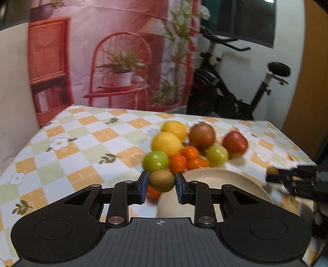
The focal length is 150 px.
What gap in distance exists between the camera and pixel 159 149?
28.8 centimetres

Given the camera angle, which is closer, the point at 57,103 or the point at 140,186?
the point at 140,186

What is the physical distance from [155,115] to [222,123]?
23.9cm

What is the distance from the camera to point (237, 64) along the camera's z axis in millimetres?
1282

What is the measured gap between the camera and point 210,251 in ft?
0.13

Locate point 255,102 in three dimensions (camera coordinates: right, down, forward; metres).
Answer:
(0.770, -0.299, 1.051)

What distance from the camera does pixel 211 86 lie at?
126.8 cm

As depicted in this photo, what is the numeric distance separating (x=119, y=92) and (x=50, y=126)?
569mm

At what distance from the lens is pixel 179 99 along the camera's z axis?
1319 millimetres

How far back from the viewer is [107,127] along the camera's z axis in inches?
15.94

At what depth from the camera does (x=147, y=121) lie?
1.513 ft

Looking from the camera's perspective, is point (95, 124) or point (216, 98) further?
point (216, 98)

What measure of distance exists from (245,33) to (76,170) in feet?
5.95

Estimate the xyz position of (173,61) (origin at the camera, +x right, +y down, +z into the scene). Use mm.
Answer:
(102, -595, 1080)

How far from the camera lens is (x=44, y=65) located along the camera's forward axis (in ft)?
1.60

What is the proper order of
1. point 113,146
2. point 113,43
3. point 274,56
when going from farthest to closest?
point 274,56 → point 113,43 → point 113,146

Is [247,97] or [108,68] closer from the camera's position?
[108,68]

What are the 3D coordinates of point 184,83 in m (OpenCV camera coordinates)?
(0.209, -0.486, 1.276)

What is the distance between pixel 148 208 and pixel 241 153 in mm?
230

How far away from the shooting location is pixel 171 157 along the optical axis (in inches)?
11.04

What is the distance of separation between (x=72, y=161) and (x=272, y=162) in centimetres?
49.0

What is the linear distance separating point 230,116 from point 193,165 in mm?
1191

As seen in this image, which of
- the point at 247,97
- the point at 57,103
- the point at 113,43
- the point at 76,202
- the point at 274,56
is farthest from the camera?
the point at 247,97
